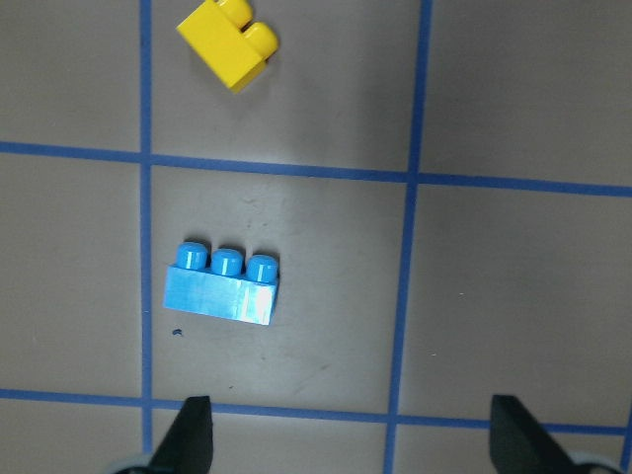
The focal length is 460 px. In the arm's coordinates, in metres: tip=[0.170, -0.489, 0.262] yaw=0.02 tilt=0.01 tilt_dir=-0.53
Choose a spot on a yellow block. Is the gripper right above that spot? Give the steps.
Yellow block: pixel (235, 53)
Going straight down, the gripper lands at: (331, 266)
Error right in the image ≈ -0.074 m
Error up in the image ≈ 0.183 m
Image right, in the arm's axes = (cos(yaw), sin(yaw)) = (cos(0.02), sin(0.02)) = (1.000, 0.020)
Image up, in the arm's axes = (-sin(yaw), cos(yaw)) = (-0.020, 1.000)
Move = error right · image right + error up · image up = -0.074 · (1.000, 0.020) + 0.183 · (-0.020, 1.000) = (-0.078, 0.182) m
New position = tip + move = (0.170, -0.489) + (-0.078, 0.182) = (0.092, -0.307) m
Distance to move = √((-0.078)² + 0.182²) = 0.198 m
Lined up (within 0.02 m)? 0.198 ≥ 0.02, so no
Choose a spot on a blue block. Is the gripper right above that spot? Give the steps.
Blue block: pixel (215, 290)
Going straight down, the gripper lands at: (331, 266)
Error right in the image ≈ -0.102 m
Error up in the image ≈ -0.014 m
Image right, in the arm's axes = (cos(yaw), sin(yaw)) = (cos(0.02), sin(0.02)) = (1.000, 0.020)
Image up, in the arm's axes = (-sin(yaw), cos(yaw)) = (-0.020, 1.000)
Move = error right · image right + error up · image up = -0.102 · (1.000, 0.020) + (-0.014) · (-0.020, 1.000) = (-0.102, -0.016) m
New position = tip + move = (0.170, -0.489) + (-0.102, -0.016) = (0.068, -0.505) m
Distance to move = √((-0.102)² + (-0.016)²) = 0.103 m
Lined up (within 0.02 m)? 0.103 ≥ 0.02, so no
